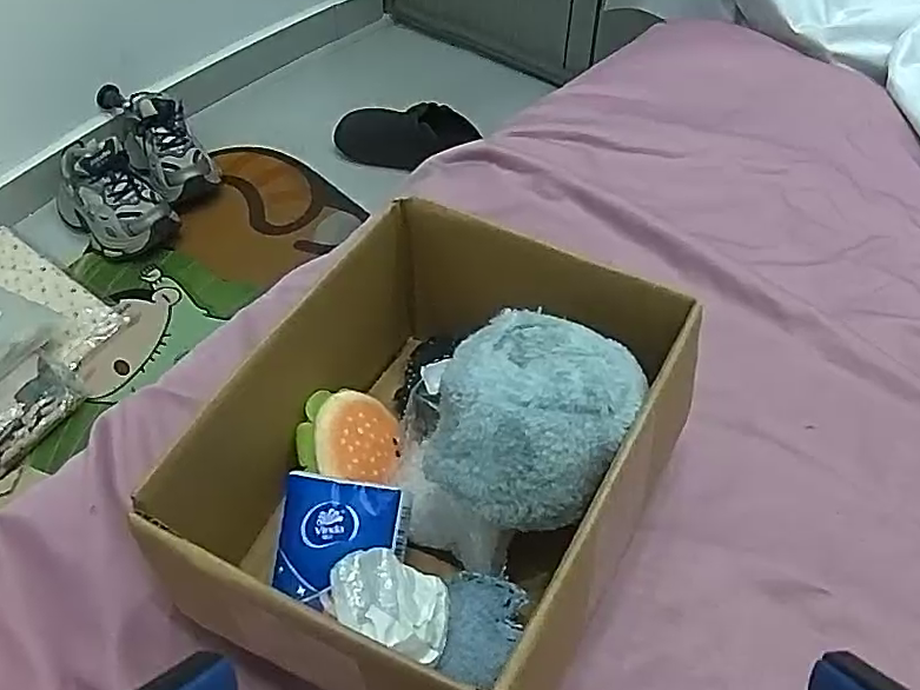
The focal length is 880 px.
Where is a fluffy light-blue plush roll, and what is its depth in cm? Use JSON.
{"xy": [535, 419], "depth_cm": 30.2}
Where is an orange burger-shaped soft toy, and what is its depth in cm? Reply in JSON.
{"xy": [357, 433], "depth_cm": 37.1}
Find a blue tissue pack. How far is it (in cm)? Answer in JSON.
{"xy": [336, 535], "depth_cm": 33.4}
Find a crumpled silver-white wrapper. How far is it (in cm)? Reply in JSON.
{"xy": [390, 604], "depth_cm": 29.8}
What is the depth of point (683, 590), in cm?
37.4
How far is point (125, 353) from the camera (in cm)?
100.5
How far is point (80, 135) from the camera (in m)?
1.168
